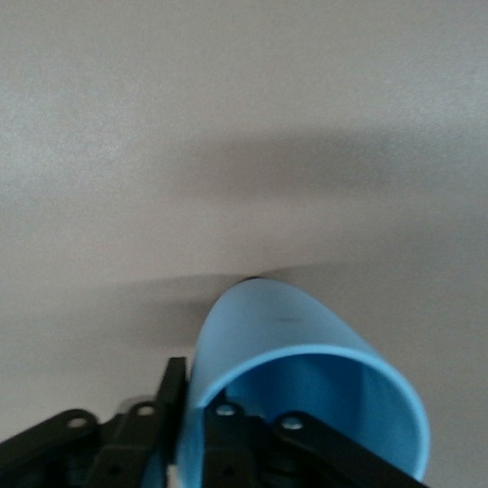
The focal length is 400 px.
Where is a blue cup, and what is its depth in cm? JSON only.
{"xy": [282, 355], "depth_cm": 11.9}
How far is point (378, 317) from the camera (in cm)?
21.6
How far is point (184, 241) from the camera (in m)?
0.202
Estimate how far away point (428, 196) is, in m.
0.201
